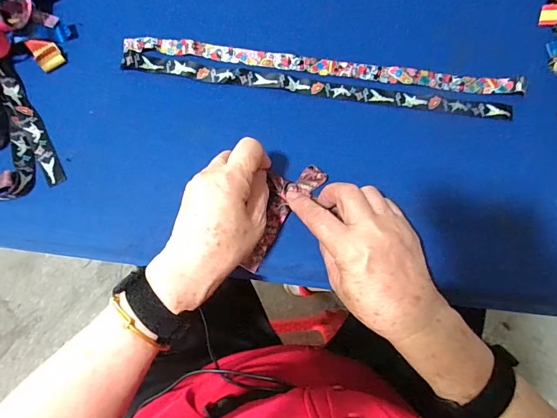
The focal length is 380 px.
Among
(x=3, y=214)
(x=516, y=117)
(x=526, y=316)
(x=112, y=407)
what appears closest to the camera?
(x=112, y=407)

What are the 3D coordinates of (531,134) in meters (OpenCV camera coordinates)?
(0.277, -0.082, 0.416)

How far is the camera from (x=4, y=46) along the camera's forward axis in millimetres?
405

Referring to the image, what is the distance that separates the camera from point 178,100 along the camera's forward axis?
1.379 ft

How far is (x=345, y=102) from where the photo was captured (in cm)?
42.3

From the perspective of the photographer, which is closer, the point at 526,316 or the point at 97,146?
the point at 97,146

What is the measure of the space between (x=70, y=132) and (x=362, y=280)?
338 millimetres

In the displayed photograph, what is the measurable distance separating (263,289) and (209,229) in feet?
2.608

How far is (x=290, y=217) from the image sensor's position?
0.384 metres

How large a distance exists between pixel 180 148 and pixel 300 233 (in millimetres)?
160

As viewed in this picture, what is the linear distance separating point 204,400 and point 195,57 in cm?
36.0

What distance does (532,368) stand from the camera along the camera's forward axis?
108.6cm

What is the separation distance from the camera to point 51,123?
407mm

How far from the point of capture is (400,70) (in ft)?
1.408

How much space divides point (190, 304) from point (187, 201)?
0.087m

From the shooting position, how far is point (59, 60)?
0.419 m

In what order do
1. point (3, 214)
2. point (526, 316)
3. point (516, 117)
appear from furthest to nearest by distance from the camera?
point (526, 316), point (516, 117), point (3, 214)

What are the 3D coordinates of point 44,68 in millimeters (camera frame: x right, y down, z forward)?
(-255, -153, 413)

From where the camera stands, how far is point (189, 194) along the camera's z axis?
33.0 centimetres

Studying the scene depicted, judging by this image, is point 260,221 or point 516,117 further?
point 516,117

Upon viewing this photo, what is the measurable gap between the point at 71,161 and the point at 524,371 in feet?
4.170

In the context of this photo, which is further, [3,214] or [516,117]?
[516,117]

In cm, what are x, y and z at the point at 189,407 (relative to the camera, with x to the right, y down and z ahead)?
(-8.4, 18.6, 35.5)
